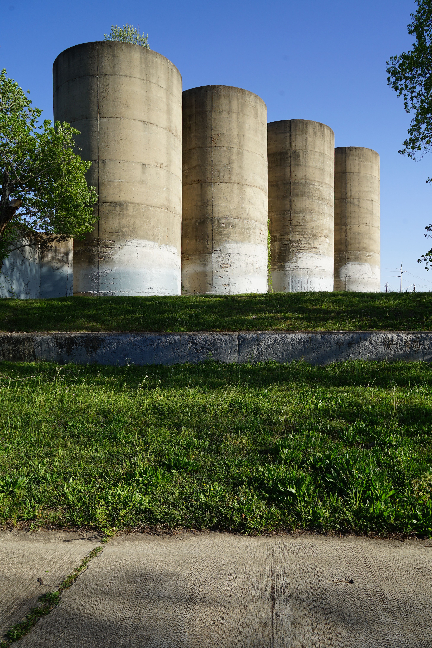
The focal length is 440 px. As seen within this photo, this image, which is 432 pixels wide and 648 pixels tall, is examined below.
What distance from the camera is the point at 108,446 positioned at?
448 cm

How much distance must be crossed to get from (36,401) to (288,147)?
2960cm

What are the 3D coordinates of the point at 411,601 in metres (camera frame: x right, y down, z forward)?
(1.05, 1.50, 2.35)

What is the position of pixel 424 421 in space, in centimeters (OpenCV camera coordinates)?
(245, 115, 512)

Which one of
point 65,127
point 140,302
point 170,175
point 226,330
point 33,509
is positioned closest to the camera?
point 33,509

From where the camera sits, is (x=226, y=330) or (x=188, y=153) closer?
(x=226, y=330)

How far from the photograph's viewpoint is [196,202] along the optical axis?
25.7 m

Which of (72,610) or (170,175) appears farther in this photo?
(170,175)

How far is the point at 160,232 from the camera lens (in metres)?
22.2

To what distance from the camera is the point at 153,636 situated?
2.10 meters

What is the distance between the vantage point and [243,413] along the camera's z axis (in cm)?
562

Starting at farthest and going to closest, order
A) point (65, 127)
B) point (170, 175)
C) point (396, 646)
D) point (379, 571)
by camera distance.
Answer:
point (170, 175), point (65, 127), point (379, 571), point (396, 646)

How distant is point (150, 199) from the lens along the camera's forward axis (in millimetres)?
21688

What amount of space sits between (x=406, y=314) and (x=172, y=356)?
6591 mm

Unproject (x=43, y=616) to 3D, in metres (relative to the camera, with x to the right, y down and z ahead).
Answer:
(-0.89, 1.51, 2.25)

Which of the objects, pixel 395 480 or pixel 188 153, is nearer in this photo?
pixel 395 480

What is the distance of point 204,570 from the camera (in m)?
2.63

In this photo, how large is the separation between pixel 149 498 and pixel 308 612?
1.51m

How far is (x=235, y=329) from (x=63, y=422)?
251 inches

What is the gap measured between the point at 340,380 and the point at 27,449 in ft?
17.8

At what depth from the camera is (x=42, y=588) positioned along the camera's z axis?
248 cm

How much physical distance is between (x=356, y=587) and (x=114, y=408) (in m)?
4.03

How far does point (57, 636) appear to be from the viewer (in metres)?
2.11
